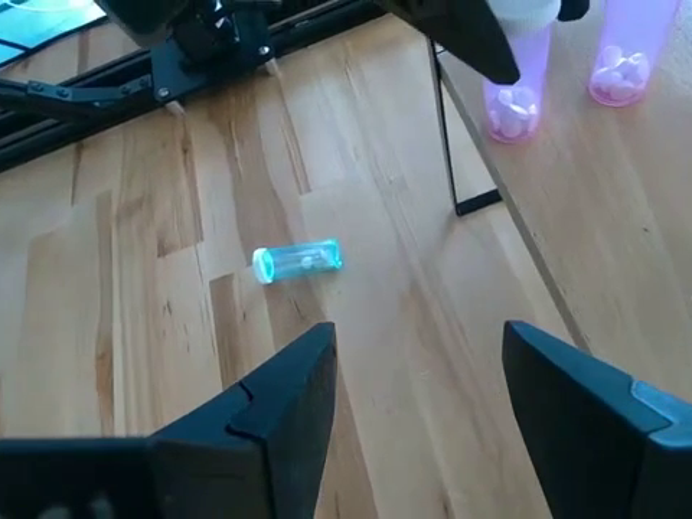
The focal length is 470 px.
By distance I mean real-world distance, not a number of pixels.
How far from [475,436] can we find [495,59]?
211 millimetres

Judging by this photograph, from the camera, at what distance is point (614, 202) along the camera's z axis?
0.538 ft

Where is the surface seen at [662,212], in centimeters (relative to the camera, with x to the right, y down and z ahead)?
(11.2, -1.7, 15.6)

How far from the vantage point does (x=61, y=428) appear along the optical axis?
1.196 feet

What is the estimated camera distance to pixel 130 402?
35.7cm

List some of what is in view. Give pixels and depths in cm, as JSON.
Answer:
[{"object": "table", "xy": [201, 359], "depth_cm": 35.4}]

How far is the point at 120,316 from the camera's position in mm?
392

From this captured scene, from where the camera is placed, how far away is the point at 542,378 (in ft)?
0.271

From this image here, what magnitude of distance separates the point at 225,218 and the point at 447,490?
270mm

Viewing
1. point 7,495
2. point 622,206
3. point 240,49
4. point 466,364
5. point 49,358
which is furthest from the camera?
point 240,49

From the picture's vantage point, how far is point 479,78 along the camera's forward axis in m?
0.207

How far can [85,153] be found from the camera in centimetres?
49.0

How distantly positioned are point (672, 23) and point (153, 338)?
1.242 ft

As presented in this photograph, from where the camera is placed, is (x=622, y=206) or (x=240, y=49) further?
(x=240, y=49)

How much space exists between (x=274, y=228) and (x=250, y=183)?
5.5 centimetres

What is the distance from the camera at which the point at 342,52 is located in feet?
1.479

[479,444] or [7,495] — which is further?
[479,444]

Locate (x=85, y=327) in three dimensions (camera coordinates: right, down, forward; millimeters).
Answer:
(-212, 56, 398)
